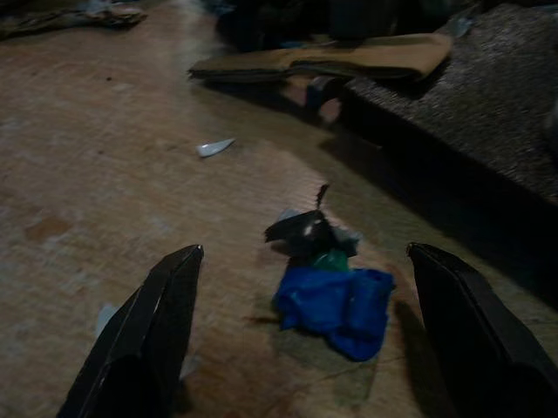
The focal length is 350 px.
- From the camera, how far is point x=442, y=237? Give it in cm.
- Depth: 13.4 centimeters.
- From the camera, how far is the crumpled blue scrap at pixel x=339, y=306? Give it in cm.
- Depth: 10.2 centimeters.
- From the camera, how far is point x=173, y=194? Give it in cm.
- Depth: 15.2 centimeters.
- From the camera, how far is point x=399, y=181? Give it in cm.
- Depth: 15.7 centimeters.
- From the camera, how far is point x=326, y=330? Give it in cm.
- Depth: 10.2 centimeters.
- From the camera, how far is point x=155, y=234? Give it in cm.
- Depth: 13.7 centimeters.
